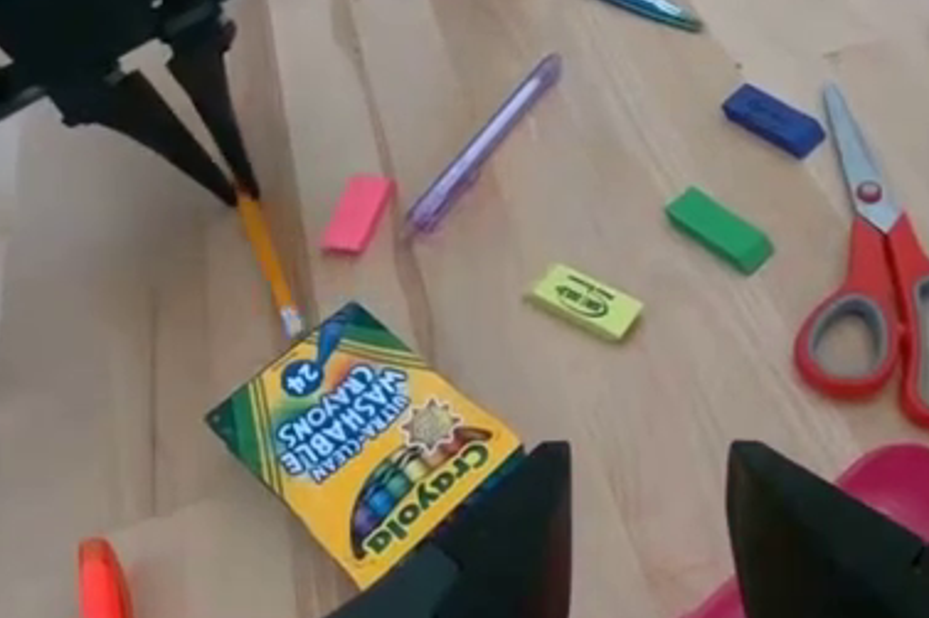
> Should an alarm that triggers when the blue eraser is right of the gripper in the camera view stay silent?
no
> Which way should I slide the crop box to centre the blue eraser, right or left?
right
